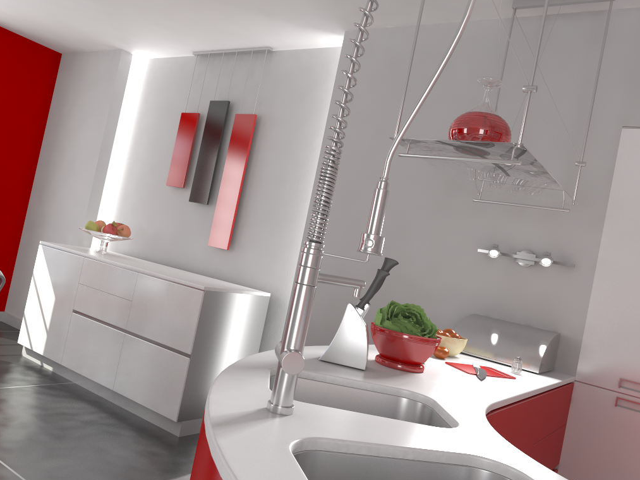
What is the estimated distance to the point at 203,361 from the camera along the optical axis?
3301 mm

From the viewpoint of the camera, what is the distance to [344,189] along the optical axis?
3.34 meters

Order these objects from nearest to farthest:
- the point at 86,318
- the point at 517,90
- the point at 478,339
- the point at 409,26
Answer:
the point at 478,339 → the point at 517,90 → the point at 409,26 → the point at 86,318

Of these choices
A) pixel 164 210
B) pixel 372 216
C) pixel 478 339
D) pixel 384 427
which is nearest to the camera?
pixel 372 216

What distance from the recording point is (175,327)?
3.30 meters

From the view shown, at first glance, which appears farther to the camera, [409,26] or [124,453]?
[409,26]

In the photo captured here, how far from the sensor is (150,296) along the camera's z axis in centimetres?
346

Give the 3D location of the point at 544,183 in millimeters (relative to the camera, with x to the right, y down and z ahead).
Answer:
(865, -217, 2155)

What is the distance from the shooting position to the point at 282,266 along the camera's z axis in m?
3.79

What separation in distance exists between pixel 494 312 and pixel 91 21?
12.0 feet

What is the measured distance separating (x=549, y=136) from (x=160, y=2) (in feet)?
8.45

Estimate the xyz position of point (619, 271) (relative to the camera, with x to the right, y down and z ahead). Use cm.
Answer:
(132, 14, 247)

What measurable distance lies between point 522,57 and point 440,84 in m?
0.44

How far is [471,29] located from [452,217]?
104 centimetres

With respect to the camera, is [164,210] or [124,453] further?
[164,210]

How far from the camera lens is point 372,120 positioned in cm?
331

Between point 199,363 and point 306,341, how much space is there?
64 cm

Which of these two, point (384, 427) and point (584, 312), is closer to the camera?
point (384, 427)

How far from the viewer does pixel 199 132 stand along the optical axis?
4.44 m

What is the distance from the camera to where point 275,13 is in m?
3.47

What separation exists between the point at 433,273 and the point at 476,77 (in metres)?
1.07

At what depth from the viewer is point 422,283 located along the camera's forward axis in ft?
9.79

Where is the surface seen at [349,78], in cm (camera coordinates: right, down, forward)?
(5, -30, 103)
